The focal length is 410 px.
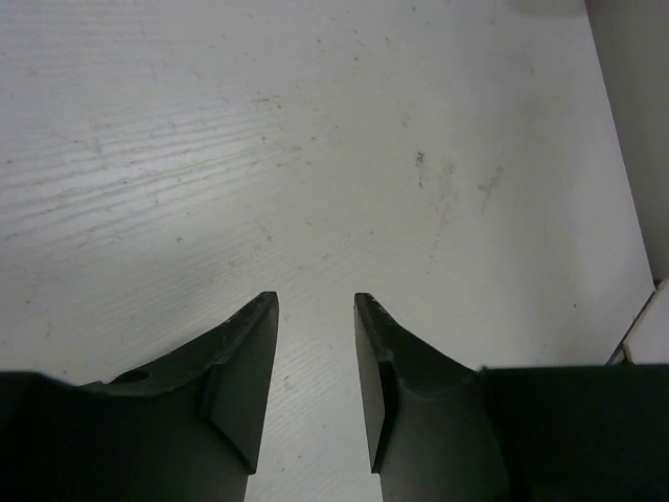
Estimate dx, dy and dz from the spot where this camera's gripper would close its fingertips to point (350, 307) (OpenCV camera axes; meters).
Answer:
(0.018, 0.012, 0.082)

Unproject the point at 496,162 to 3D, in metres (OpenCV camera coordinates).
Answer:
(0.140, -0.078, 0.334)

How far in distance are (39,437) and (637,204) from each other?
2.279ft

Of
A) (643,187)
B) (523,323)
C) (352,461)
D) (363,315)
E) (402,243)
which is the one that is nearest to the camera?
(363,315)

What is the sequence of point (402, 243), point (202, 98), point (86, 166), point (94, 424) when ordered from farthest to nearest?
point (402, 243) > point (202, 98) > point (86, 166) > point (94, 424)

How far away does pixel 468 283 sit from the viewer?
0.982 ft

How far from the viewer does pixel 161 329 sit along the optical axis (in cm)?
17.0

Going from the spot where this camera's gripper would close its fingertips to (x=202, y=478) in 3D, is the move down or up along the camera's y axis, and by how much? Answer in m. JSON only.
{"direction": "down", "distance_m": 0.023}

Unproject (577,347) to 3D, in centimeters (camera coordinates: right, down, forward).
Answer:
(24.6, 8.9, 39.6)

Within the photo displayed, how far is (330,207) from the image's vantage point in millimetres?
229

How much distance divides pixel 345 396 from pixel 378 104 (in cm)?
17.9

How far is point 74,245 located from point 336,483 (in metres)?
0.173

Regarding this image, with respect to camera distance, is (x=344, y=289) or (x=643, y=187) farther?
(x=643, y=187)

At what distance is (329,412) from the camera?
21.8cm

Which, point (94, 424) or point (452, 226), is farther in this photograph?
point (452, 226)

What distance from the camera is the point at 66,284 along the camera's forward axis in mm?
151

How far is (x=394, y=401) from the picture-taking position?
0.065 metres

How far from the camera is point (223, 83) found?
0.195 m

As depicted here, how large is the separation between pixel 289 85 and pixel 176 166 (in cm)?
8.0

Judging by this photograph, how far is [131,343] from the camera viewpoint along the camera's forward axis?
0.535 feet

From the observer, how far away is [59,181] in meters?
0.152

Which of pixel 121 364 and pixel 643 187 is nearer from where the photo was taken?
pixel 121 364

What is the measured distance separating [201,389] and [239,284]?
126 millimetres

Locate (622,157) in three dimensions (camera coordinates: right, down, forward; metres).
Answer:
(0.399, -0.134, 0.544)

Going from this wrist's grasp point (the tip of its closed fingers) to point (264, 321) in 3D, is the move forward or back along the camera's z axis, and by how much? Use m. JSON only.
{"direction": "back", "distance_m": 0.019}

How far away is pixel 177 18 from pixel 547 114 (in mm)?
359

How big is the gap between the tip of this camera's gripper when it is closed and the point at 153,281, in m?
0.071
